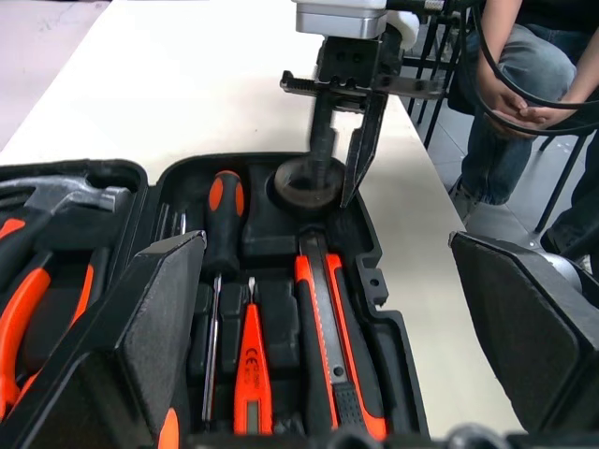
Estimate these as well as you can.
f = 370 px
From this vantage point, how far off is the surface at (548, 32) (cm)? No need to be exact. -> ~90 centimetres
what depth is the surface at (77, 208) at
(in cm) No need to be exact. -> ~24 centimetres
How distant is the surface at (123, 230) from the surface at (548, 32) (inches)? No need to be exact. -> ~43 inches
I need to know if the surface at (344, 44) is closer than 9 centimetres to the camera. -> no
